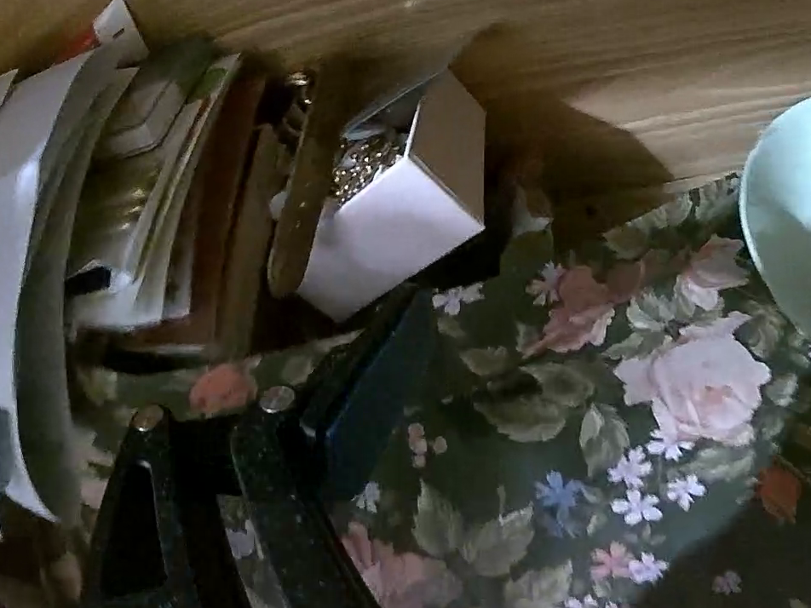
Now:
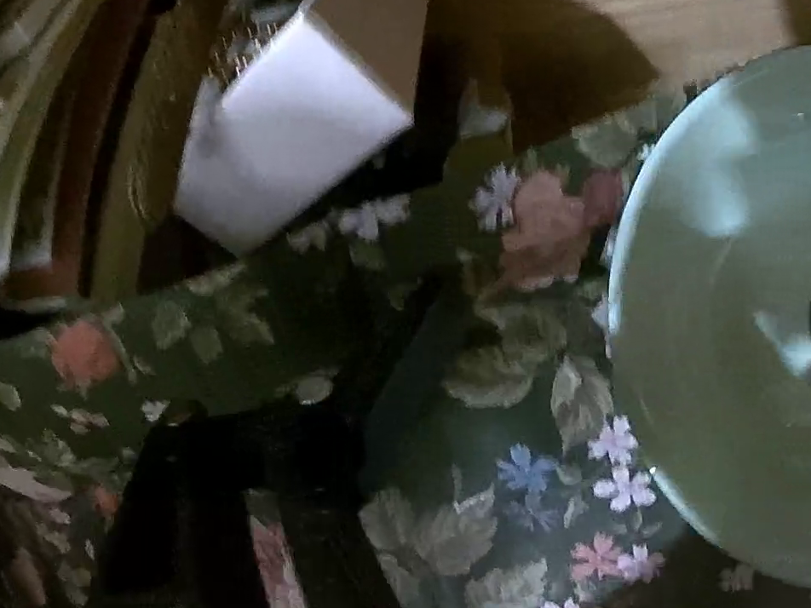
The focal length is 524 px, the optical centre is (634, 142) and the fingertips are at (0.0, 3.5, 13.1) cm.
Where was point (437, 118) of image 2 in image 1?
[498, 224]
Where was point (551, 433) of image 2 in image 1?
[579, 462]
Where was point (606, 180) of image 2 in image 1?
[628, 268]
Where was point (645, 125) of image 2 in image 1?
[657, 225]
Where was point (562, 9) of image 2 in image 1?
[590, 128]
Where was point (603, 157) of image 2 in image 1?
[626, 251]
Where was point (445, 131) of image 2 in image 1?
[502, 232]
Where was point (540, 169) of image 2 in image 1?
[578, 264]
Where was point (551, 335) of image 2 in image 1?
[581, 386]
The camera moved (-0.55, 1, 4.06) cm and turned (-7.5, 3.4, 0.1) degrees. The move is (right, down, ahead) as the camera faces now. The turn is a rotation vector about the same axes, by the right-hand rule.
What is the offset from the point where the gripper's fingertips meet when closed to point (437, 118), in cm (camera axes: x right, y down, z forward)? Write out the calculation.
Same point in image 1: (498, 224)
Lens distortion: too large to triangulate
Estimated depth ~ 12.3 cm
Right of the camera ~ -4.9 cm
Down from the camera ~ -0.6 cm
Offset = (right, down, depth) - fingertips = (-4.9, -0.6, 12.3) - (0.0, 3.5, 13.1) = (-4.9, -4.1, -0.8) cm
Between the fingers? no
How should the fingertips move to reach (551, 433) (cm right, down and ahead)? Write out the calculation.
Same point in image 1: (579, 462)
Lens distortion: too large to triangulate
Estimated depth ~ 12.2 cm
Right of the camera ~ -2.2 cm
Down from the camera ~ 7.7 cm
Offset = (right, down, depth) - fingertips = (-2.2, 7.7, 12.2) - (0.0, 3.5, 13.1) = (-2.2, 4.2, -0.9) cm
Between the fingers? no
